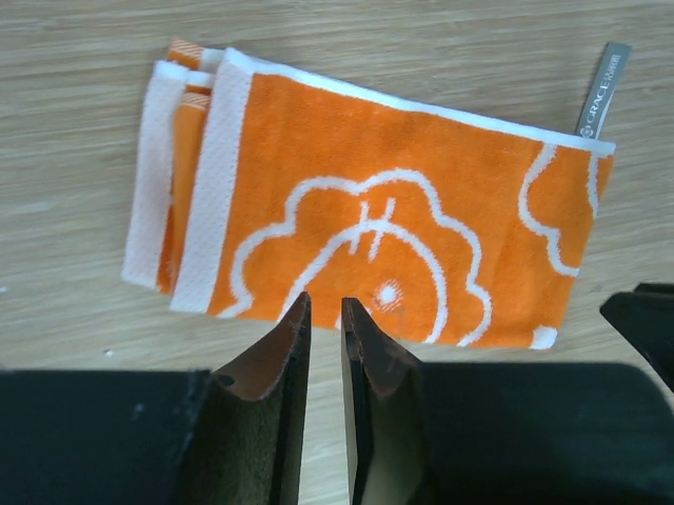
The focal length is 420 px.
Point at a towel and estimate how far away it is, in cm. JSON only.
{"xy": [448, 218], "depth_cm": 22.8}
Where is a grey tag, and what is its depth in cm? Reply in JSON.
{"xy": [616, 55], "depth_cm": 23.8}
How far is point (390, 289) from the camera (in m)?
0.229
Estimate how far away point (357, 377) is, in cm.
8.1
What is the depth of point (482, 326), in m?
0.248
